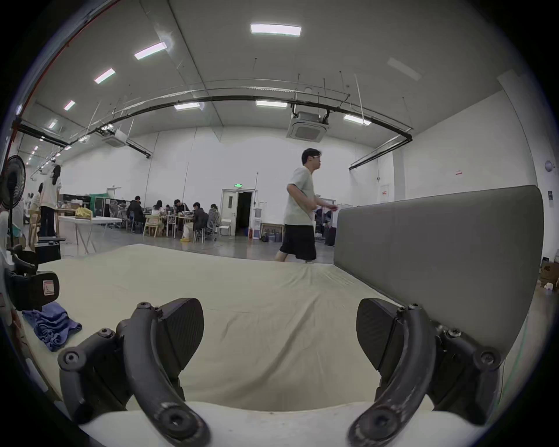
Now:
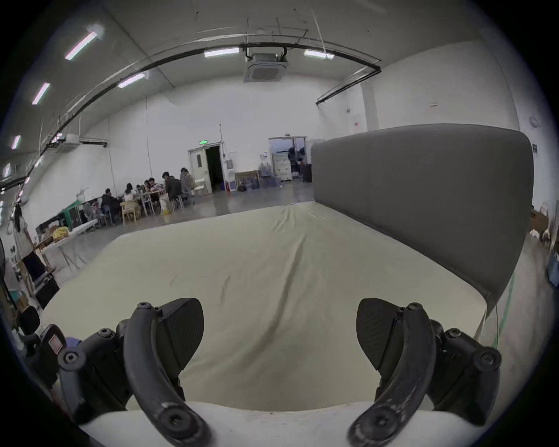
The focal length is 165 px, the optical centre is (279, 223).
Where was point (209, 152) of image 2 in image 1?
[241, 196]
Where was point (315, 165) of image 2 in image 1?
[340, 229]
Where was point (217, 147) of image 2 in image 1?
[249, 193]
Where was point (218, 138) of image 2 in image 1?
[252, 186]
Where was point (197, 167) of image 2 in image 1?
[227, 207]
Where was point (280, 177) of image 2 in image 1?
hidden
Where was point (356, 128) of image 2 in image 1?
[383, 196]
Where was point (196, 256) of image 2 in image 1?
[208, 288]
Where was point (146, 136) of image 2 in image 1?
[187, 163]
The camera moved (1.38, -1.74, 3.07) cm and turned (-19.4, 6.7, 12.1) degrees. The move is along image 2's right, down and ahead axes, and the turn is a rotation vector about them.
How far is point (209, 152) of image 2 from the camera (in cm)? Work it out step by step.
In image 1: (241, 196)
Lens distortion: too large to triangulate
Depth ≈ 632.4 cm
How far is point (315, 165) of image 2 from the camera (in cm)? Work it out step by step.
In image 1: (340, 229)
Lens distortion: small
Corrected for the turn = (340, 229) rotated by (19.4, -6.7, -12.1) degrees = (316, 161)
Disparity in y = 161 - 165 = -4 px, too small to triangulate
Depth ≈ 131.4 cm
